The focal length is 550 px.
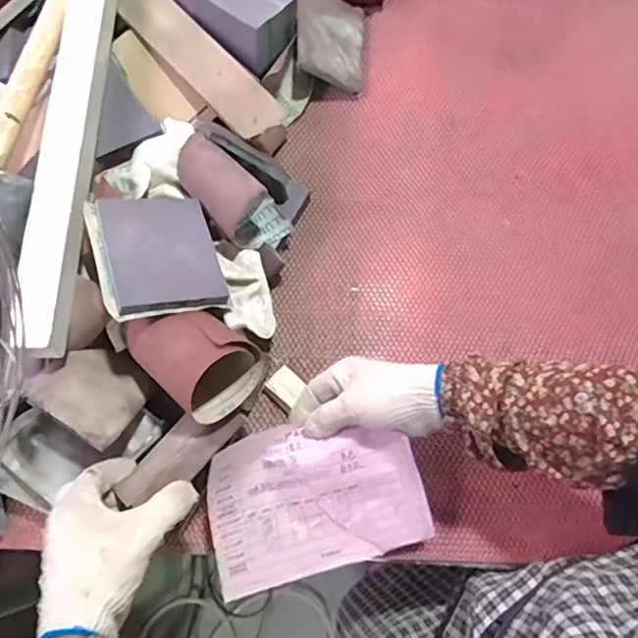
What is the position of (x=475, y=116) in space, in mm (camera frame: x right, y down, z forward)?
(192, -249, 671)

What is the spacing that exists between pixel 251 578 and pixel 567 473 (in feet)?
0.958

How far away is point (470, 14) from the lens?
71.0 cm

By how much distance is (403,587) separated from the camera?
69.5 cm

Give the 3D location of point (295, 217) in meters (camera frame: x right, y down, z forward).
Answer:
(-0.026, -0.115, 0.620)

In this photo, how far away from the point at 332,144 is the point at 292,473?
0.390 meters

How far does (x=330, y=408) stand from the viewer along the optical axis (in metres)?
0.497

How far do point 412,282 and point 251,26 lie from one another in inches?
13.06

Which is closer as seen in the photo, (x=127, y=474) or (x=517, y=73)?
(x=127, y=474)

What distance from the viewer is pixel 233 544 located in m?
0.503

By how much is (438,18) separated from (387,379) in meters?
0.497

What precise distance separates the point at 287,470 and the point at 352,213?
308mm

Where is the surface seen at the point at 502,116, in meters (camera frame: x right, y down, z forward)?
(0.227, -0.251, 0.678)

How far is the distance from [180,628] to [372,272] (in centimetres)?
90.5

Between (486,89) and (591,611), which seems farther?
(486,89)

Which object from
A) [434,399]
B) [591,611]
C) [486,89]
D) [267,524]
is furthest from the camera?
[486,89]

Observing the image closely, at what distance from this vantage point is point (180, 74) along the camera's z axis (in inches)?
23.48

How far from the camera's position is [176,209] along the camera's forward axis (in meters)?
0.547

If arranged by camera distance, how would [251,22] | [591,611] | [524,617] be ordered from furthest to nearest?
[251,22] → [524,617] → [591,611]

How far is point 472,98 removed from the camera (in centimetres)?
68.5

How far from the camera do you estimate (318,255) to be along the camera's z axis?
0.630 metres

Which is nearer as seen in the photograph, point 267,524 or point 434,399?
point 434,399

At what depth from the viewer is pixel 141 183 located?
555 mm
